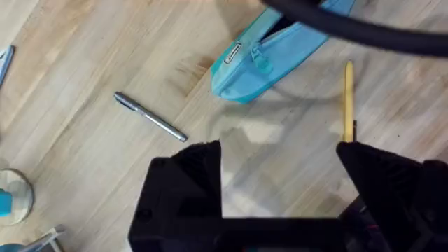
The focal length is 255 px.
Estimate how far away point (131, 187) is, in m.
0.425
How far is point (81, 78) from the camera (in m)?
0.437
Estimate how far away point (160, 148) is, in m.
0.415
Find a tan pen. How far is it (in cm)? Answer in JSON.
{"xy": [348, 98], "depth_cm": 35.7}
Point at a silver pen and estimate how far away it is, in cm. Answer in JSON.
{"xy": [151, 117], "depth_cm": 41.3}
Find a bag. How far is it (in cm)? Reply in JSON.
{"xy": [272, 52], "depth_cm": 30.5}
